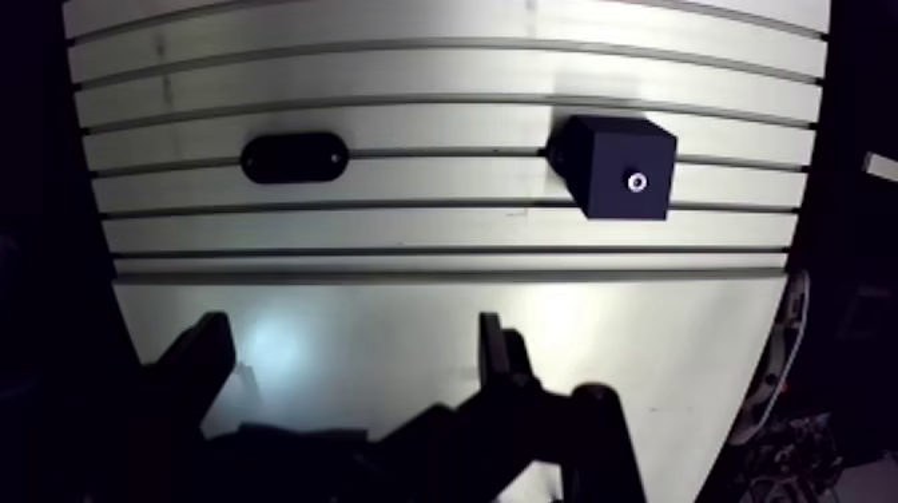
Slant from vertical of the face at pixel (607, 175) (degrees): 89
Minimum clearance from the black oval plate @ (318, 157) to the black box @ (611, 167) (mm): 182
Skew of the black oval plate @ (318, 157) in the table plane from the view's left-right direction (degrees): 1
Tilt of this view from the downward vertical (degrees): 25
